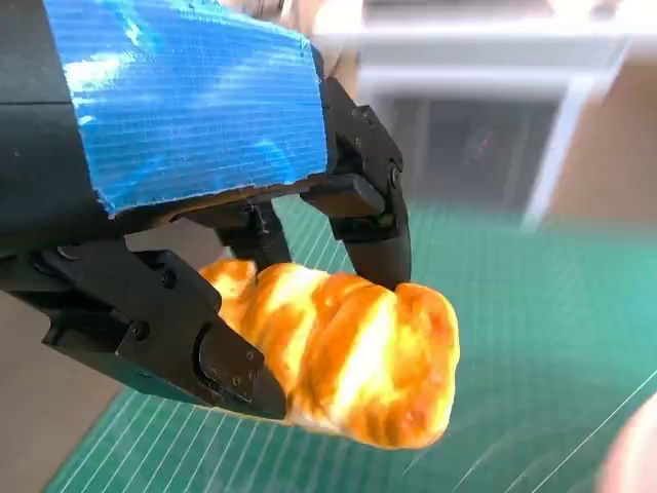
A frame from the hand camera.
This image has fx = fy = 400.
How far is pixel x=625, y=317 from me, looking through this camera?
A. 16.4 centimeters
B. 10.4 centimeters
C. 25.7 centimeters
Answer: C. 25.7 centimeters
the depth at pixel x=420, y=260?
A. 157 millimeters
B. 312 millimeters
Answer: B. 312 millimeters
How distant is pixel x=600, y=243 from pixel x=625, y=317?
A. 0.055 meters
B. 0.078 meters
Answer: B. 0.078 meters
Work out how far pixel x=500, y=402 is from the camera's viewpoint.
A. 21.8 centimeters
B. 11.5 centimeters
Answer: A. 21.8 centimeters
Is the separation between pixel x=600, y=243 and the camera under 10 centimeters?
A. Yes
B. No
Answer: B. No
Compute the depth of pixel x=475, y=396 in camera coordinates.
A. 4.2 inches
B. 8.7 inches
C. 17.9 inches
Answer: B. 8.7 inches
